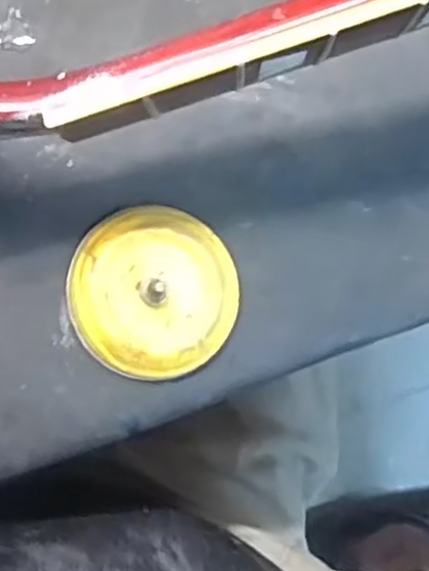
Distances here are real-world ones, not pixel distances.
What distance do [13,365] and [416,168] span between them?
0.644 feet

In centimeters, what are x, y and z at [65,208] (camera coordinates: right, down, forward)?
(-6.6, -3.4, 31.9)

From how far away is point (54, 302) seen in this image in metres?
0.319

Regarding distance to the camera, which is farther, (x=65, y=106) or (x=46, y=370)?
(x=46, y=370)

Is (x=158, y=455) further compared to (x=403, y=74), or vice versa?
(x=158, y=455)

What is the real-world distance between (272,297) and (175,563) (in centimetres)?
13.4

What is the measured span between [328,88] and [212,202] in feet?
0.250

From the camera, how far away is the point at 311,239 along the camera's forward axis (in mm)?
333

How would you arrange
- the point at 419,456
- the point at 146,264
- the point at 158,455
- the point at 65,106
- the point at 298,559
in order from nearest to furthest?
the point at 65,106
the point at 146,264
the point at 158,455
the point at 298,559
the point at 419,456

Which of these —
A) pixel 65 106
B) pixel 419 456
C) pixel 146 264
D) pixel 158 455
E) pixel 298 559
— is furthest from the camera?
pixel 419 456

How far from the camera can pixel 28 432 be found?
31.7cm

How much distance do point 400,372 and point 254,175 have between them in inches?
33.71

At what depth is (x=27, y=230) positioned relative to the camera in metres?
0.318

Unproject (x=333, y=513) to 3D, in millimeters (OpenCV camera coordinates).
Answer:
(145, 283, 1024)

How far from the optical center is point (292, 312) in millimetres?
335

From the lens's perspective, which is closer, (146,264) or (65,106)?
(65,106)

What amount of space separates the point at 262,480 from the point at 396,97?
0.899 ft

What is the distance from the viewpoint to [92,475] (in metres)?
0.435

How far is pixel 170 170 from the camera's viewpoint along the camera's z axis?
0.326 meters

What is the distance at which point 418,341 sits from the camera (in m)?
1.123

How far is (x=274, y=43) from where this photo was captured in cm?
23.8

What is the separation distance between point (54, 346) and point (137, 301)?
0.138 feet

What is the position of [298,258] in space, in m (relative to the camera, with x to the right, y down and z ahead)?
(0.036, -0.013, 0.333)
